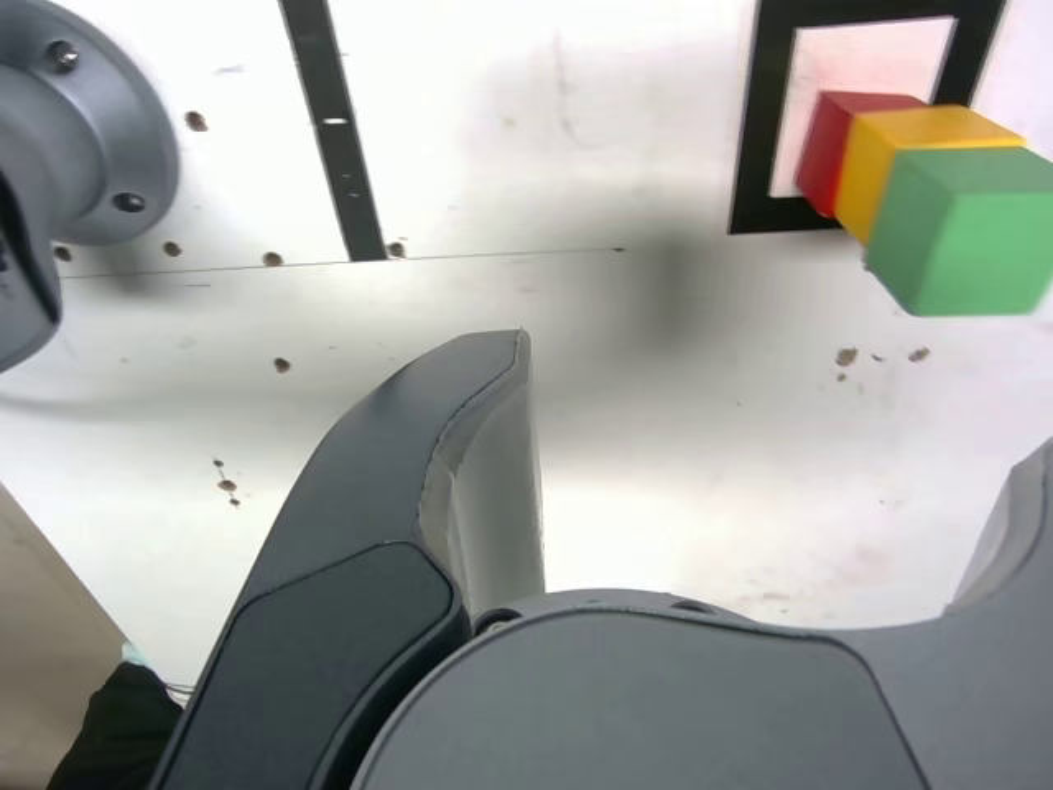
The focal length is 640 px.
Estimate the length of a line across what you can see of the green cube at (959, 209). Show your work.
Physical size: about 5.3 cm
Edges: (959, 150), (959, 315)
Apparent size = 315 - 150 = 165 px
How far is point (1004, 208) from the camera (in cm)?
18.1
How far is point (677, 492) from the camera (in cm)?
42.7
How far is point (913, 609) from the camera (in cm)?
49.8
